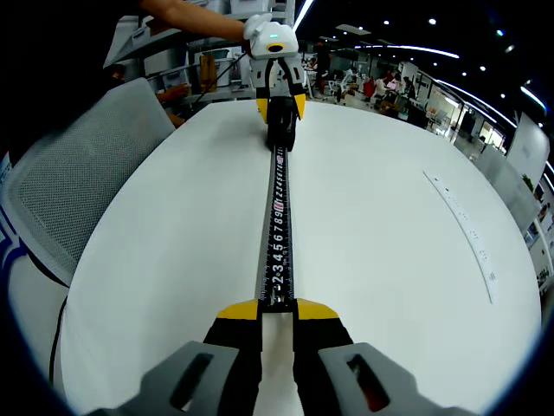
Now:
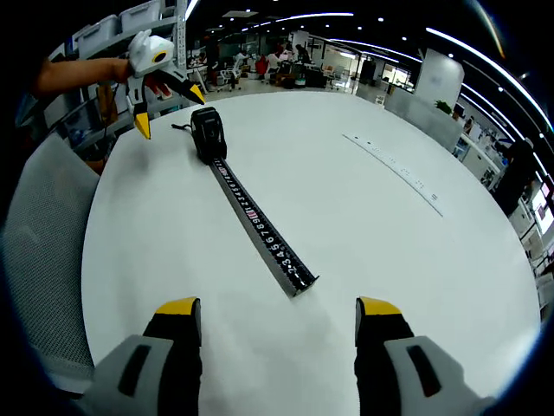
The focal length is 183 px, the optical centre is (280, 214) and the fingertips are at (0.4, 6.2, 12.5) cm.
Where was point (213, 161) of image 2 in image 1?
[275, 148]
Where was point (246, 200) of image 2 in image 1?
[282, 192]
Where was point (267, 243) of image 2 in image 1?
[271, 239]
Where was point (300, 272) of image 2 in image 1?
[283, 287]
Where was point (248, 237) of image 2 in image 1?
[262, 225]
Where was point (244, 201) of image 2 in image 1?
[280, 192]
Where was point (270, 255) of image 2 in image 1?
[266, 252]
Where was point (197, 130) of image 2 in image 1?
[269, 113]
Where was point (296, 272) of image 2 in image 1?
[280, 284]
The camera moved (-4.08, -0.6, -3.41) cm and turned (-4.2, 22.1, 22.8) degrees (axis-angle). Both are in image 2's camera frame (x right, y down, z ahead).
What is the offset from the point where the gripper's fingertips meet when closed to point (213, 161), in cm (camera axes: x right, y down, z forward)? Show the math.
Same point in image 1: (275, 148)
Lens distortion: too large to triangulate
Depth by eye ≈ 27.5 cm
Right of the camera ≈ -10.9 cm
Down from the camera ≈ -8.6 cm
From the fingertips = (right, down, depth) - fingertips = (-10.9, -8.6, 27.5) - (0.4, 6.2, 12.5) = (-11.3, -14.8, 15.0) cm
Between the fingers? no
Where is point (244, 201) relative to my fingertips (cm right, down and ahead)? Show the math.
Same point in image 1: (280, 192)
Lens distortion: small
With the camera's turn undone = (280, 192) rotated by (4.2, -22.1, -22.8) degrees = (195, 193)
Shift in x = 195 - 244 = -49 px
Pixels from centre = 195 - 280 = -85 px
Depth = (focal length × move right - pixels from centre × move ahead) / shift = (183 × (-4.08) - (-85) × (-3.41)) / (-49) = (-746.64 - 289.85) / (-49) = -1036.49 / (-49) = 21.2 cm
Right of the camera = (x - centre x) × depth / focal length = (244 - 280) × 21.2 / 183 = -4.2 cm
Down from the camera = (y - centre y) × depth / focal length = (201 - 214) × 21.2 / 183 = -1.5 cm
From the fingertips = (right, down, depth) - fingertips = (-4.2, -1.5, 21.2) - (0.4, 6.2, 12.5) = (-4.6, -7.7, 8.7) cm
Between the fingers? no
